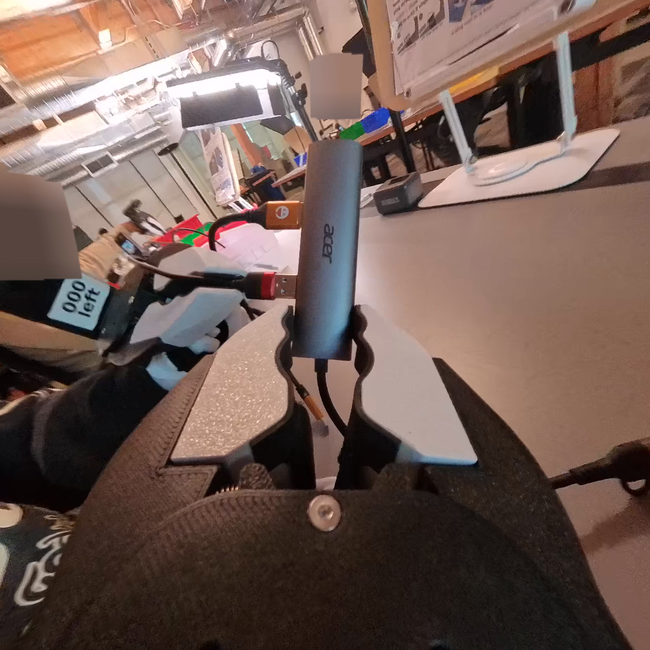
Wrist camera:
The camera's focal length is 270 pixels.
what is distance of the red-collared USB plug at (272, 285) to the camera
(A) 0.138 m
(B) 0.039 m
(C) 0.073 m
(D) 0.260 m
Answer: (A)
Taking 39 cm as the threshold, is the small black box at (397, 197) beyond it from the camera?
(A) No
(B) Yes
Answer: (B)
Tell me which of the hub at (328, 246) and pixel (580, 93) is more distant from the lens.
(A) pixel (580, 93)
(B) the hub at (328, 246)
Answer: (A)
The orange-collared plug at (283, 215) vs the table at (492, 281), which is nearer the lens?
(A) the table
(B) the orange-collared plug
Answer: (B)
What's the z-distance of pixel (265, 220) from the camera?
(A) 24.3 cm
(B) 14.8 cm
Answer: (B)
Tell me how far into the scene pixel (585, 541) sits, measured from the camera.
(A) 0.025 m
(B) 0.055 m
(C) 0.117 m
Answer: (C)
